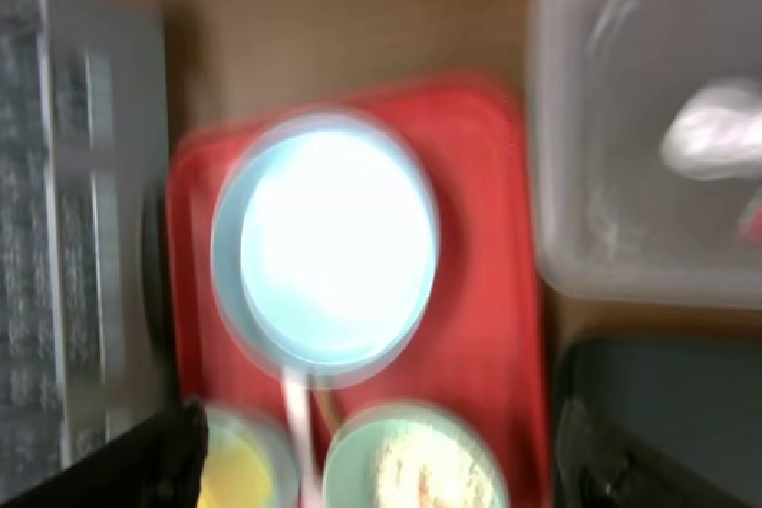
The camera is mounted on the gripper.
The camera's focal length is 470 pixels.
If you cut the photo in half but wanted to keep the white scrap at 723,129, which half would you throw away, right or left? Left.
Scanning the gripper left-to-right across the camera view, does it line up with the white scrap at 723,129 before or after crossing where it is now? After.
